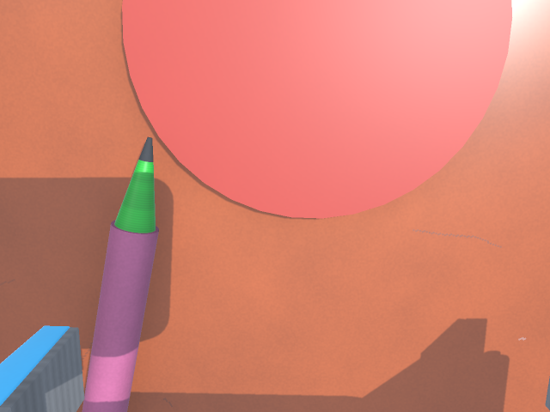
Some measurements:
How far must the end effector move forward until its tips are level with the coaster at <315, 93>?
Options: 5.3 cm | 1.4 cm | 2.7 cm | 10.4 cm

2.7 cm

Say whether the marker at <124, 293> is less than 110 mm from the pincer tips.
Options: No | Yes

Yes

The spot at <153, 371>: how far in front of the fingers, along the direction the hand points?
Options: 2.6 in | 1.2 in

1.2 in

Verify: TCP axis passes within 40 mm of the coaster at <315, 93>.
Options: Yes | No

No

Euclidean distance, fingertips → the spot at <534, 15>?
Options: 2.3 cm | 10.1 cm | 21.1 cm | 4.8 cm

10.1 cm

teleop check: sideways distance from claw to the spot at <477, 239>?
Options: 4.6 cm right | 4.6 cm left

4.6 cm right

